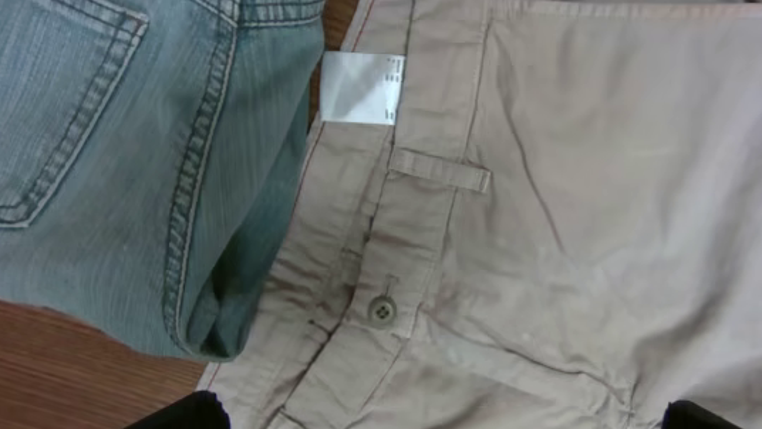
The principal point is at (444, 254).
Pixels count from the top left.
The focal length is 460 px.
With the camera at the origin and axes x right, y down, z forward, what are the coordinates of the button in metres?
(-0.037, 0.033, 0.278)

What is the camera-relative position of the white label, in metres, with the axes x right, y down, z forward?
(-0.045, -0.097, 0.250)

